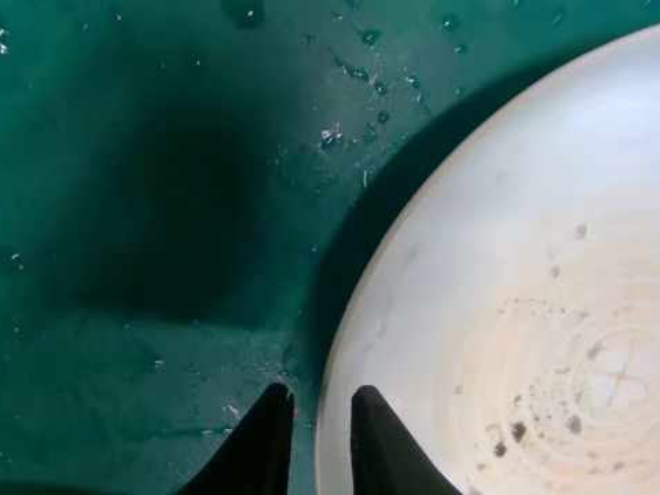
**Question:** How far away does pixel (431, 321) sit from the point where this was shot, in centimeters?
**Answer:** I'd say 11.5 cm.

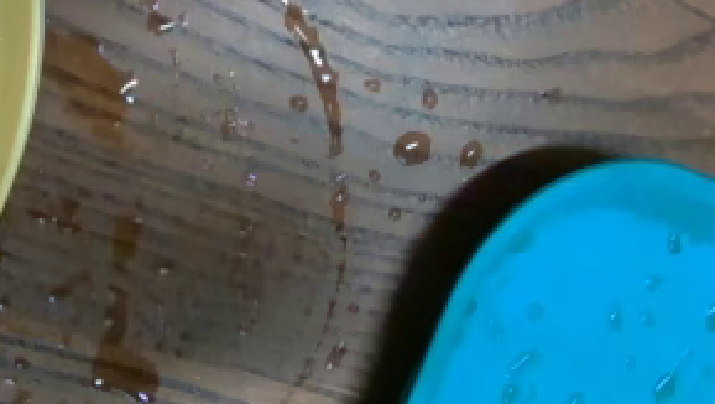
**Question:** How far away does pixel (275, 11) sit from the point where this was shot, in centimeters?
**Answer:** I'd say 17.1 cm.

